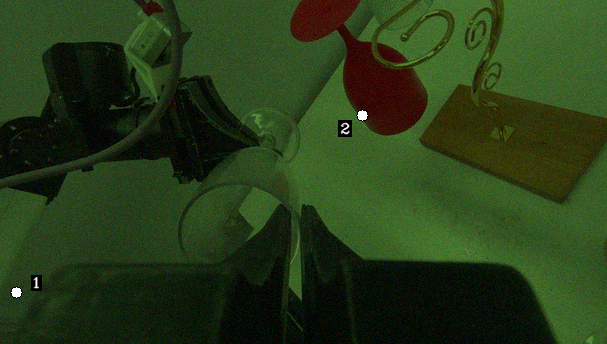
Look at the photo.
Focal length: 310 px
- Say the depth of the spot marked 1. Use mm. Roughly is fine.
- 546 mm
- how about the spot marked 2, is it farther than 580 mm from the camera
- Nope
